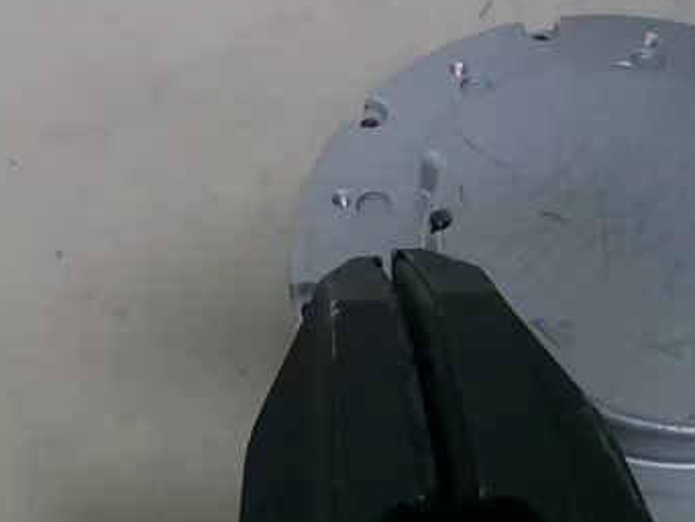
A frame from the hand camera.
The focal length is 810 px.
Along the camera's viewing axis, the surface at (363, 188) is 12.3 cm out.
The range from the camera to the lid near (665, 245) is 11.4 cm.
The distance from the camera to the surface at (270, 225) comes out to 14.9 cm.
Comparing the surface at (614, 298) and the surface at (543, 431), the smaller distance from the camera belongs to the surface at (543, 431).
